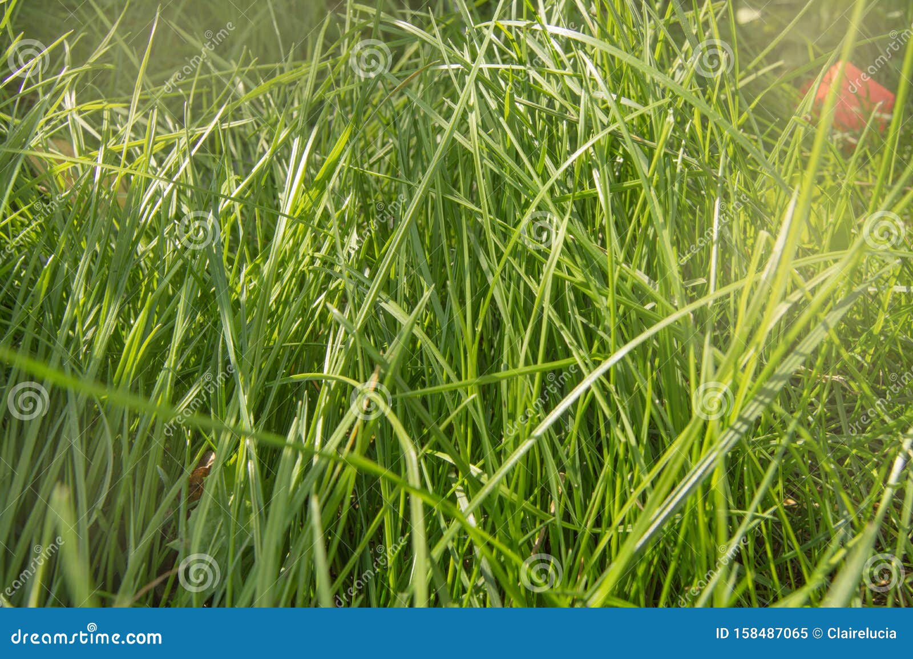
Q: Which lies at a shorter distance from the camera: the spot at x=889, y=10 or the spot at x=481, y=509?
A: the spot at x=481, y=509
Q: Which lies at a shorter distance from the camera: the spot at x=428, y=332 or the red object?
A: the spot at x=428, y=332
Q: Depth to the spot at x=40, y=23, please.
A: 67.1 cm
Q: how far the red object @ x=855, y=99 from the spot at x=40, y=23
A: 58.1 cm
